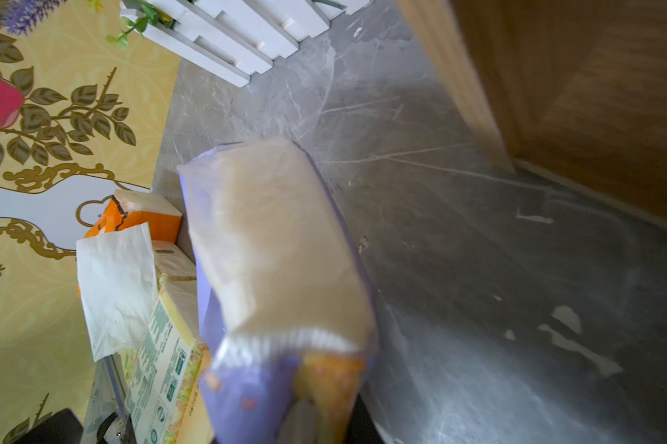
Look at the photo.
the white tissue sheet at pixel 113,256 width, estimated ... 8.0 cm.
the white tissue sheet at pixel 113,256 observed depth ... 27.1 cm.
